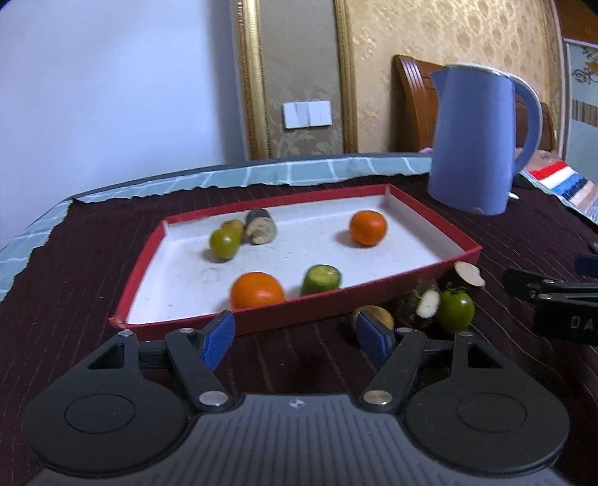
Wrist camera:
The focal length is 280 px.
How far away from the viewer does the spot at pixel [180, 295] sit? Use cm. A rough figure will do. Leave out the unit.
25
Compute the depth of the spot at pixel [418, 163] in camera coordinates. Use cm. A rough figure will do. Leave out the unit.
57
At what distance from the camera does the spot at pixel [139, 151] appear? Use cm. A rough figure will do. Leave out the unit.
83
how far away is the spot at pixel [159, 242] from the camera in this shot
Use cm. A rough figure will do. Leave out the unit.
30
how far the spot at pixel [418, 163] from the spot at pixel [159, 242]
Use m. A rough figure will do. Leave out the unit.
0.55
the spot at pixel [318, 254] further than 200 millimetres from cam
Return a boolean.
True
